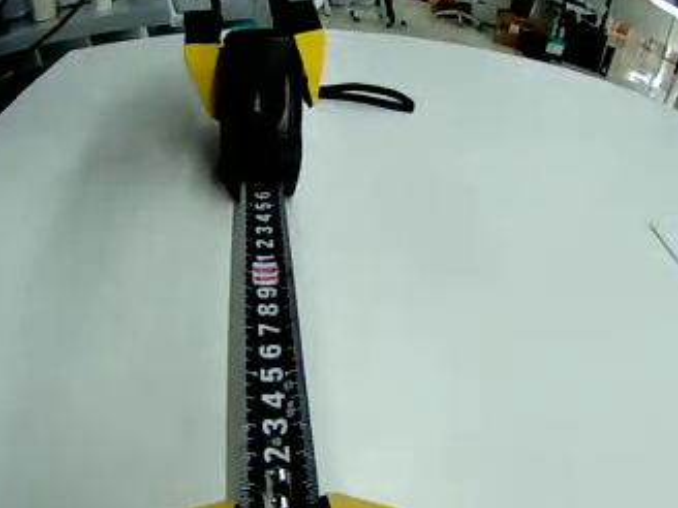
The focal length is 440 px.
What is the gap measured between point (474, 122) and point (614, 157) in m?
0.168

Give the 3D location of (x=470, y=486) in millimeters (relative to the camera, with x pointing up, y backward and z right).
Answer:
(-82, -138, 50)

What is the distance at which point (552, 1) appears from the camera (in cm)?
395.5

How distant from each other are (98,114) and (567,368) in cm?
38.5

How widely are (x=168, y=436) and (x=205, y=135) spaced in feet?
0.739

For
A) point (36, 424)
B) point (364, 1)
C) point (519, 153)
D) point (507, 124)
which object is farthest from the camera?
point (364, 1)

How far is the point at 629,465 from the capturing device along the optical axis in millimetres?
146

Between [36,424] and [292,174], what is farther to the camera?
[292,174]

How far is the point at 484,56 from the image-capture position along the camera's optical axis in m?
0.582

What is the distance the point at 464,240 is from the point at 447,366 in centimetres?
8.8

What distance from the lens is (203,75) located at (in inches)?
9.17

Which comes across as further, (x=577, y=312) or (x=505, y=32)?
(x=505, y=32)

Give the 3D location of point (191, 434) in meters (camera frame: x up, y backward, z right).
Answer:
(-0.064, -0.140, -0.052)

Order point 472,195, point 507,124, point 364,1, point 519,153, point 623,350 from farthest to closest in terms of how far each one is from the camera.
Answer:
point 364,1, point 507,124, point 519,153, point 472,195, point 623,350

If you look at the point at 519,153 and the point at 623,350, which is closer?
the point at 623,350

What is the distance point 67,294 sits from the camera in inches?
7.01

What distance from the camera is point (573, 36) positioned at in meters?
4.048

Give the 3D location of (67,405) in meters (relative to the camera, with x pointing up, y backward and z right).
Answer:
(-0.058, -0.138, -0.104)

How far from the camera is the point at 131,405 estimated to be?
0.144 m

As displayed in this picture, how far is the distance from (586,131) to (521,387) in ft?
1.238

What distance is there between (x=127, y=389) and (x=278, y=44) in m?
0.185

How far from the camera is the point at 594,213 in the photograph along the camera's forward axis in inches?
11.44

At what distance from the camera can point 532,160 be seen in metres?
0.334
